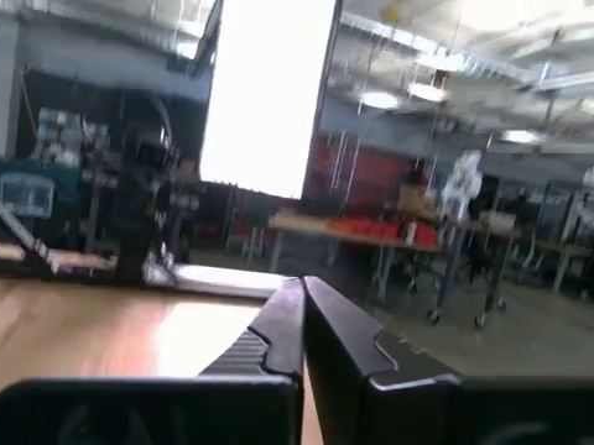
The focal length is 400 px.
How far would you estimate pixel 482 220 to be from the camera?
2.487m

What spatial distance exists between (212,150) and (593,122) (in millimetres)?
3349

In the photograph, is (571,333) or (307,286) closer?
(307,286)

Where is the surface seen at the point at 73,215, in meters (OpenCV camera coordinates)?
(-1.279, -0.039, 2.180)

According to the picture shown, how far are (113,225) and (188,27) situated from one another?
3171 millimetres

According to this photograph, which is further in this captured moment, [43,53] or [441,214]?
[43,53]

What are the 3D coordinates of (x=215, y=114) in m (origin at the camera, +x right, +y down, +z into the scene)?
(-0.354, -0.470, 1.717)

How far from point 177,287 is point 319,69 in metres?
1.236

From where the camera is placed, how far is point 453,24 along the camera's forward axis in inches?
110.66

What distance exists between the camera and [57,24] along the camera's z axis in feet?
10.928

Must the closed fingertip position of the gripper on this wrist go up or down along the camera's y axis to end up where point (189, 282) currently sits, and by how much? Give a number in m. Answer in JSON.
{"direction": "down", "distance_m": 0.099}

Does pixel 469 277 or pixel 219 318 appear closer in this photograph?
pixel 219 318

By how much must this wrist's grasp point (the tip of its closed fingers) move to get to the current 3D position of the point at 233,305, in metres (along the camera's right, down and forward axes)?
(-0.123, 0.140, 0.645)

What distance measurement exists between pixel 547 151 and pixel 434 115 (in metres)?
1.150

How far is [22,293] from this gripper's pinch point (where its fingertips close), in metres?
0.657

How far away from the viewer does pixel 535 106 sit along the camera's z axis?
3392 millimetres

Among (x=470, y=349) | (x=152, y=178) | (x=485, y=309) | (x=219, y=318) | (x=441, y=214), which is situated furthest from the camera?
(x=485, y=309)

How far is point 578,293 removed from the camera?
3.914 meters

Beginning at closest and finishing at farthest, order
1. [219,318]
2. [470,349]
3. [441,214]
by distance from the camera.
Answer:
1. [219,318]
2. [441,214]
3. [470,349]

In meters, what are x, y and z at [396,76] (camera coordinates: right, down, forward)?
(0.822, -1.225, 3.430)

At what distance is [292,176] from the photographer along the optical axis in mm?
1735

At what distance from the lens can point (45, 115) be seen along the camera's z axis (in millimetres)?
2025

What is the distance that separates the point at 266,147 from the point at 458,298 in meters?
3.331

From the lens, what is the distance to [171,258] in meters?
0.830

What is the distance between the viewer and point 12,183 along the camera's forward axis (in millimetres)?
1925

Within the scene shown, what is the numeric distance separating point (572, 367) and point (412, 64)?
2659mm

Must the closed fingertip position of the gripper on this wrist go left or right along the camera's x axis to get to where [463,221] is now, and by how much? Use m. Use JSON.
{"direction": "right", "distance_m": 0.966}
